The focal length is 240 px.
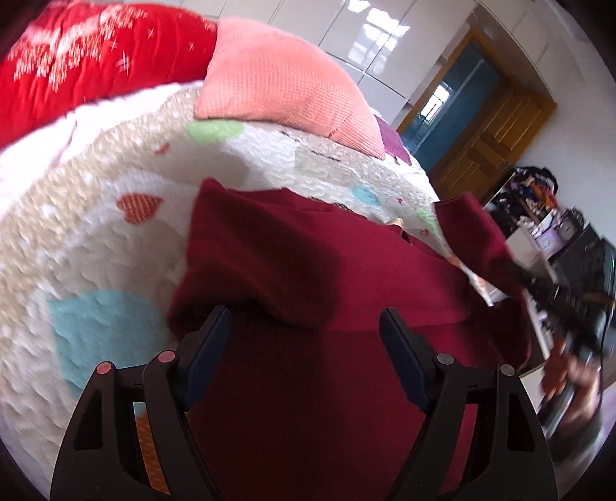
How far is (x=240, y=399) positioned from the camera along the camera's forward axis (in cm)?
11.5

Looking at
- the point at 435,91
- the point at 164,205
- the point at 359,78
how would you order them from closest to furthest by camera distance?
the point at 164,205 < the point at 359,78 < the point at 435,91

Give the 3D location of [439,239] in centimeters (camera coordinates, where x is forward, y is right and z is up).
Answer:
(39.8, 25.4, 2.4)

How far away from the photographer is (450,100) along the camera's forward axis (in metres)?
2.083

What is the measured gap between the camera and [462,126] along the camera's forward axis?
231.0 cm

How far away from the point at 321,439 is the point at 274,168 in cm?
29.5

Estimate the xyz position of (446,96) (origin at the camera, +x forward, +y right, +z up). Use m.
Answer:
(2.064, 1.743, 1.915)

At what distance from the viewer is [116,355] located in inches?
3.90

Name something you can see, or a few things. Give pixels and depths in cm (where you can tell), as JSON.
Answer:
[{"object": "quilt", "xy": [95, 246]}, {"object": "dark red garment", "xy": [315, 378], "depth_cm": 14.2}, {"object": "pink pillow", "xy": [285, 89], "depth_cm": 31.2}, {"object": "red blanket", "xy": [89, 66]}, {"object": "wooden door", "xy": [489, 142], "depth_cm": 185.0}]

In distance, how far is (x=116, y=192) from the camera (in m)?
0.166

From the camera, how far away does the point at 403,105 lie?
1.583 m

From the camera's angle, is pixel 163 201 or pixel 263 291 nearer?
pixel 263 291

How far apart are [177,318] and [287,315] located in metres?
0.070

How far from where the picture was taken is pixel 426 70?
1.324 metres

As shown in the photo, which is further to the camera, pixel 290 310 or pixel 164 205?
pixel 164 205

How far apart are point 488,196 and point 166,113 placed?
8.368 ft

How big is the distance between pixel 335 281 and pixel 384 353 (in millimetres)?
74

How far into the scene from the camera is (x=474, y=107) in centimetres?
205.8
